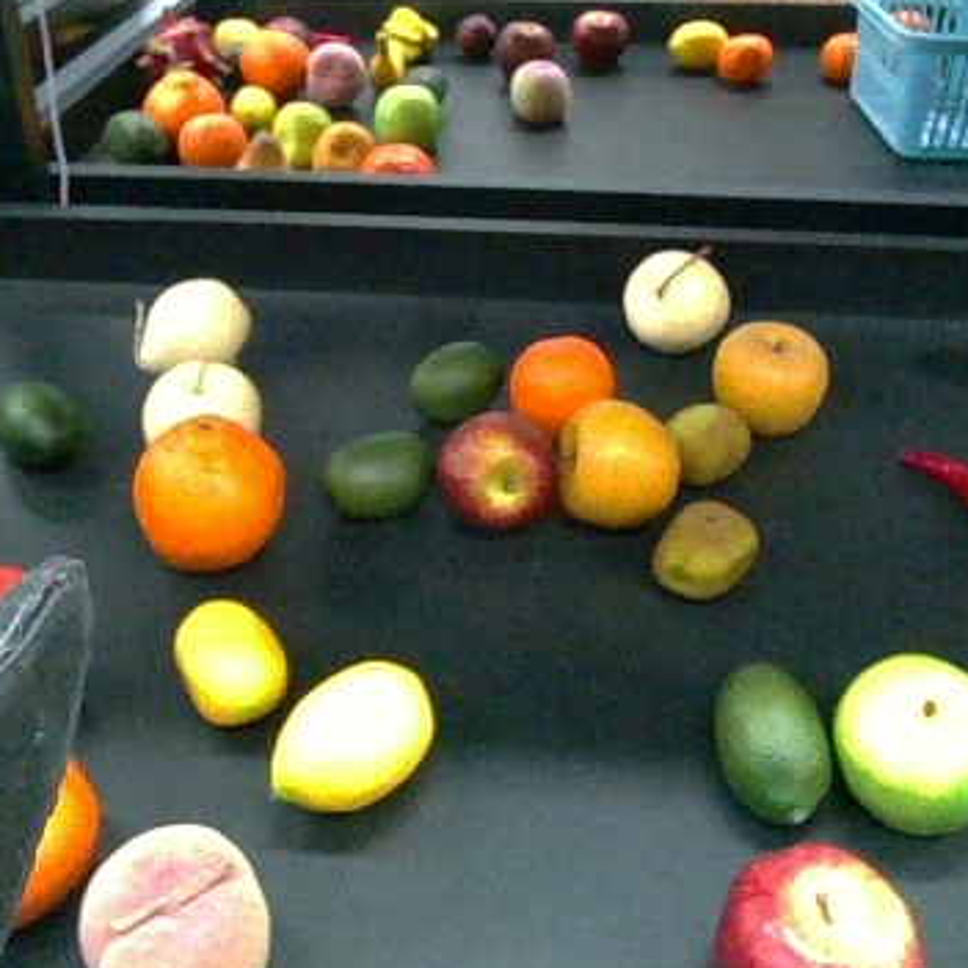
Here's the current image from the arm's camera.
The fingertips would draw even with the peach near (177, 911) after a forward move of 20.1 centimetres.
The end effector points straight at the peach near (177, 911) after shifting 12.7 centimetres to the left and 35.8 centimetres down.
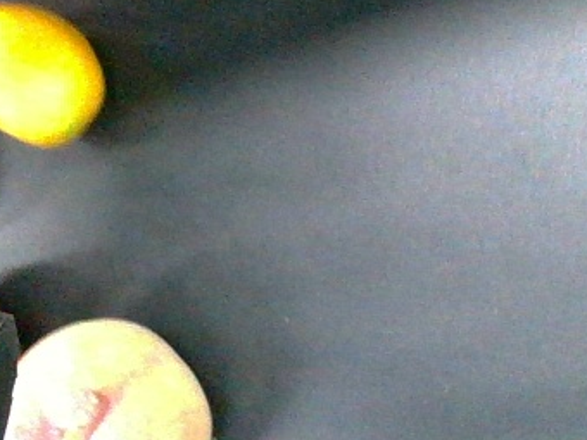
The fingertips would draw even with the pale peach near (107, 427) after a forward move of 9.2 centimetres.
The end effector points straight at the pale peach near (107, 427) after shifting 5.9 centimetres to the left and 12.6 centimetres down.
